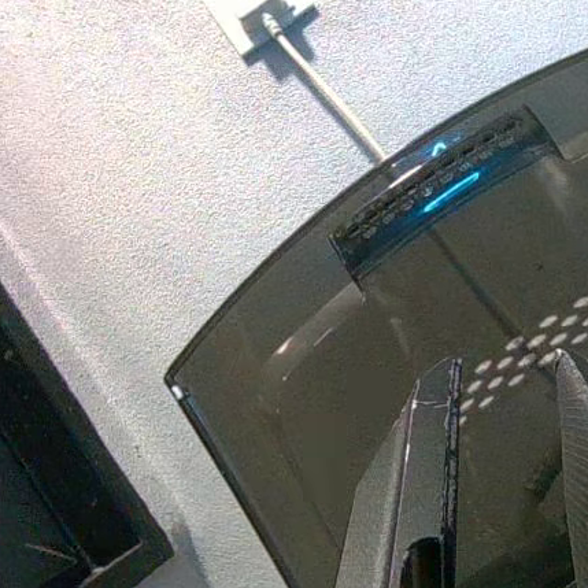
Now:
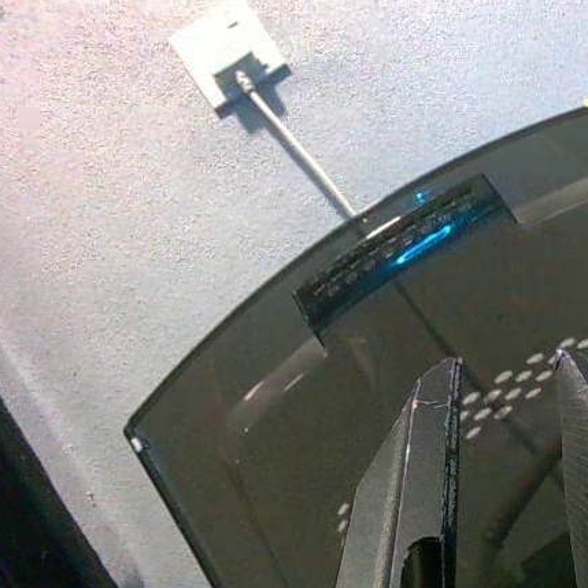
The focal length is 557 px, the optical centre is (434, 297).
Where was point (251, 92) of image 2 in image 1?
[278, 36]
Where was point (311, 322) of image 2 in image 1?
[349, 266]
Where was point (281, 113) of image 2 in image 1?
[310, 57]
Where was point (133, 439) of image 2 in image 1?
[174, 387]
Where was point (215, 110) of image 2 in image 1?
[243, 57]
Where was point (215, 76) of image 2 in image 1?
[241, 20]
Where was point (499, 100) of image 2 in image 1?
[537, 37]
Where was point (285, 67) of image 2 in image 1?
[313, 9]
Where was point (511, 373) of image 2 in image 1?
[557, 318]
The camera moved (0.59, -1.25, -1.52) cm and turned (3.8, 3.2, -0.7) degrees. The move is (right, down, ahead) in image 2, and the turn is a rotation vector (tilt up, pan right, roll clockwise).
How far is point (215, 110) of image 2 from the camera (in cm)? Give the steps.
In image 1: (243, 57)
Lens distortion: small
Corrected for the turn = (243, 57) rotated by (-3.8, -3.2, 0.7) degrees = (216, 93)
Parallax in y = 93 - 110 = -17 px
Pixels from centre = 93 - 297 = -204 px
Depth = (focal length * move down - pixels from centre * move ahead) / parallax = (557 * (-1.25) - (-204) * (-1.52)) / (-17) = (-696.25 - 310.08) / (-17) = -1006.33 / (-17) = 59.2 cm
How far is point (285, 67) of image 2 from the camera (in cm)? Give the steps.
In image 1: (313, 9)
Lens distortion: small
Corrected for the turn = (313, 9) rotated by (-3.8, -3.2, 0.7) degrees = (288, 49)
Parallax in y = 49 - 67 = -18 px
Pixels from centre = 49 - 297 = -248 px
Depth = (focal length * move down - pixels from centre * move ahead) / parallax = (557 * (-1.25) - (-248) * (-1.52)) / (-18) = (-696.25 - 376.96) / (-18) = -1073.21 / (-18) = 59.6 cm
